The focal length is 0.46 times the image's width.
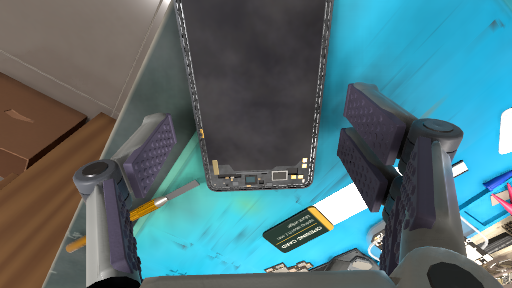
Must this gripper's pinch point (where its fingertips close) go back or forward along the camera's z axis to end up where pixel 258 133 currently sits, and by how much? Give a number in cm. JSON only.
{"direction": "forward", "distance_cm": 1.9}

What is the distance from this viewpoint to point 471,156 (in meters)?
0.170

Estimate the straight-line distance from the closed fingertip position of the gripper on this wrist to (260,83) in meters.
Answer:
0.027

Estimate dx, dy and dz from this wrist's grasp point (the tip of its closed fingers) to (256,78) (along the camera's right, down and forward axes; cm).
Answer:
(-0.1, -2.9, 0.2)

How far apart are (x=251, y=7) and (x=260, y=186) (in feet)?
0.361

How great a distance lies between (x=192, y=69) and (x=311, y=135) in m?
0.079

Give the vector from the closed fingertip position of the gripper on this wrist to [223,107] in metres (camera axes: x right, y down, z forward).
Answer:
(-0.020, -0.015, 0.010)

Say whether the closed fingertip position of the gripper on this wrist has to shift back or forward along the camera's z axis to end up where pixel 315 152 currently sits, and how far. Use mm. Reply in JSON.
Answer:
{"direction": "forward", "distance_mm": 27}

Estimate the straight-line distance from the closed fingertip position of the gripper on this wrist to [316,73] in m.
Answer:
0.045

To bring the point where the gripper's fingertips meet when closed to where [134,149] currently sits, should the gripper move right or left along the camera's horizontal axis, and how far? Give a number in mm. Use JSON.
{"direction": "left", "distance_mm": 52}

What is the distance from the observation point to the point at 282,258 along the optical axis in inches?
8.96

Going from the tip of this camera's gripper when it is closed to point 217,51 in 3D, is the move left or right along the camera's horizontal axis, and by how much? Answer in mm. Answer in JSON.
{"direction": "left", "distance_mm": 21}

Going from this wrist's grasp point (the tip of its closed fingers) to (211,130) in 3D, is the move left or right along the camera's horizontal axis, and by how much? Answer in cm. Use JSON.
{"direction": "left", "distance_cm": 2.8}

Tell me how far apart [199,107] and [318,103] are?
6.8cm

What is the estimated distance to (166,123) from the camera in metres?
0.129

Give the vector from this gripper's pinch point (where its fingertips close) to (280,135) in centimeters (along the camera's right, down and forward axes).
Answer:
(1.4, 0.1, 2.0)

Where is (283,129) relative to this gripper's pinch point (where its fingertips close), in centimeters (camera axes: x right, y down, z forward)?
(1.6, -0.3, 1.8)

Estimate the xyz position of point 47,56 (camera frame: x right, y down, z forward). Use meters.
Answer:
(-0.722, -0.303, 0.851)

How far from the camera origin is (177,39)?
131 mm

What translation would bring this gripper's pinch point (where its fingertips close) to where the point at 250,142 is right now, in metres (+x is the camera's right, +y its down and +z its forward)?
(-0.005, 0.005, 0.023)
